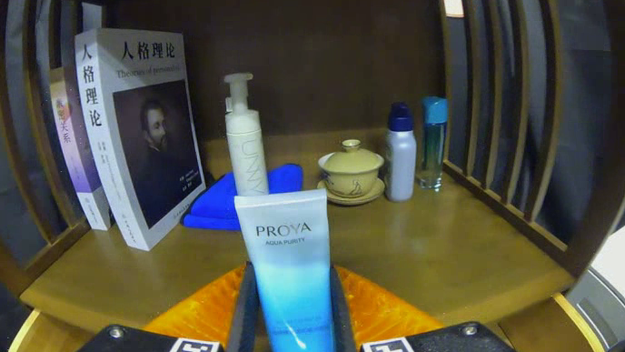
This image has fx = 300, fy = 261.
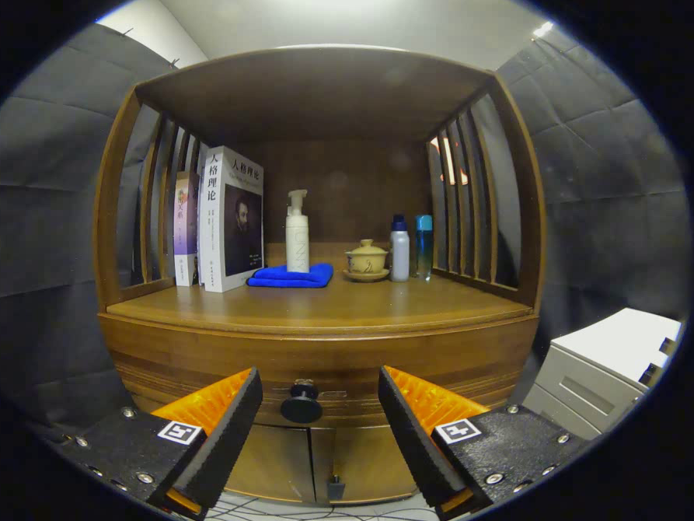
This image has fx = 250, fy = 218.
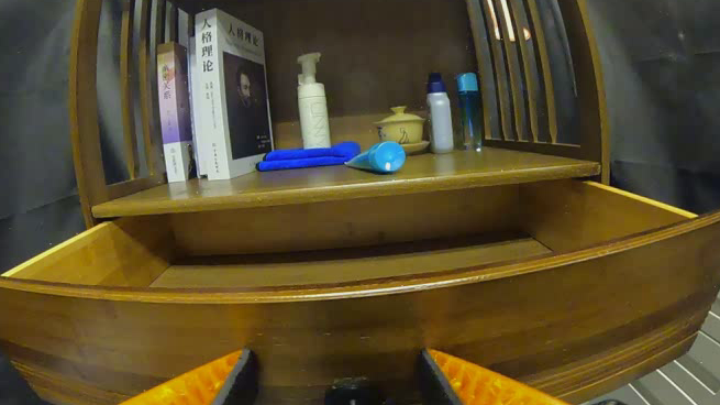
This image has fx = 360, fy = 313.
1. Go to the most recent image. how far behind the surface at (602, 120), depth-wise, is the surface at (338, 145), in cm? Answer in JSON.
{"estimate_cm": 31.0}
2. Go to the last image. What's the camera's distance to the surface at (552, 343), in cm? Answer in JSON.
{"estimate_cm": 14.7}
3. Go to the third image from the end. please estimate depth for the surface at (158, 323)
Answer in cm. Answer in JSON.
{"estimate_cm": 8.2}
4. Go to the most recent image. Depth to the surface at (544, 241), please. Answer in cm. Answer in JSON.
{"estimate_cm": 40.3}
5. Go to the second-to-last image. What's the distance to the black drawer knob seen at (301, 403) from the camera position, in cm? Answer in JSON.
{"estimate_cm": 17.1}
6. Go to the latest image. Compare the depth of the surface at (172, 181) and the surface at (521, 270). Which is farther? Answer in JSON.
{"estimate": "surface at (172, 181)"}
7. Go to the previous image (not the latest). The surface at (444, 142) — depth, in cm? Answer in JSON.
{"estimate_cm": 45.5}
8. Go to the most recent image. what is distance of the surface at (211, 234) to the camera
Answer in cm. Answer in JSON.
{"estimate_cm": 45.5}
